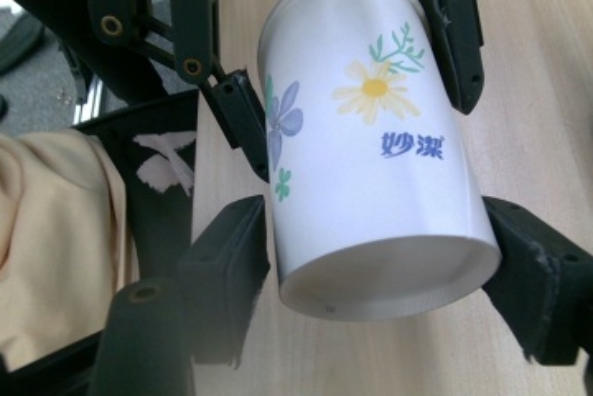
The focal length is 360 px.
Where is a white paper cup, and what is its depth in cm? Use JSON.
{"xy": [387, 248], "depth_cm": 6.1}
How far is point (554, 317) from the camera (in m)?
0.066
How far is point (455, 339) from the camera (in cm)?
15.1
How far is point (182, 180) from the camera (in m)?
0.311
